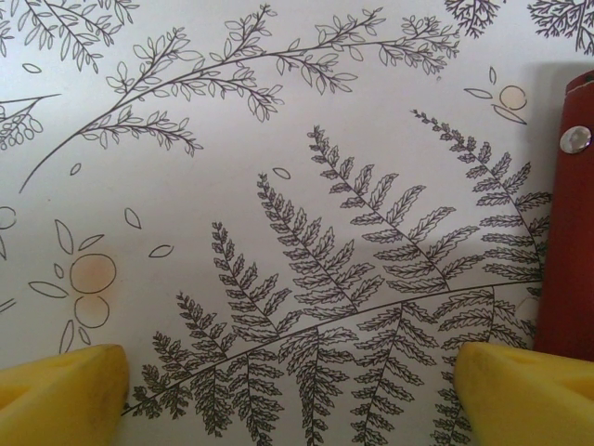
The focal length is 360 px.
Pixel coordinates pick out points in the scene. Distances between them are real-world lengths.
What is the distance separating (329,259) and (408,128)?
1.67 inches

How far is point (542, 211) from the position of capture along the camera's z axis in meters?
0.097

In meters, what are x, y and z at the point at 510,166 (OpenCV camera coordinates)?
(0.058, -0.016, 0.099)

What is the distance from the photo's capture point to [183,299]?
97 millimetres

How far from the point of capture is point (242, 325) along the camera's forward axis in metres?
0.095

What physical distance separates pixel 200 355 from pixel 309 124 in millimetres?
69

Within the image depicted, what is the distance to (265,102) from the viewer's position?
0.102 meters

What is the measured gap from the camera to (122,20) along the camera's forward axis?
106 mm

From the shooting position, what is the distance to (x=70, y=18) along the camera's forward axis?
10.7cm

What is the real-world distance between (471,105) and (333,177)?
0.044m

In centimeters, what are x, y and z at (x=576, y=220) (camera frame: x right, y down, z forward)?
(6.5, -0.1, 8.5)

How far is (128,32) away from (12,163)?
0.050 metres

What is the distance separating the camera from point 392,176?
99 millimetres

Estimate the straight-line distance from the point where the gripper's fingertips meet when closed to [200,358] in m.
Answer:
0.028

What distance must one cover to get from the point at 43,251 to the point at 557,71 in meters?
0.153

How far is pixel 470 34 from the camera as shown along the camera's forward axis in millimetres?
103

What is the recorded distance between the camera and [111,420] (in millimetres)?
82

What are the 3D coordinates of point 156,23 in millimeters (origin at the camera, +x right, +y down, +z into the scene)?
(-42, -59, 106)

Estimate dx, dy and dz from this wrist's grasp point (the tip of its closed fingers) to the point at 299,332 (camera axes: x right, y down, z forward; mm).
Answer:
(-2, -6, 1)

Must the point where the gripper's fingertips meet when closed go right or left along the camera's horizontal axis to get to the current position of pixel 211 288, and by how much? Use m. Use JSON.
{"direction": "left", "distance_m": 0.026}

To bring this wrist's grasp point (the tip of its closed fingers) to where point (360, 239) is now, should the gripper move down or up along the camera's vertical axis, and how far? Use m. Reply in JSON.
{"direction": "up", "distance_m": 0.030}
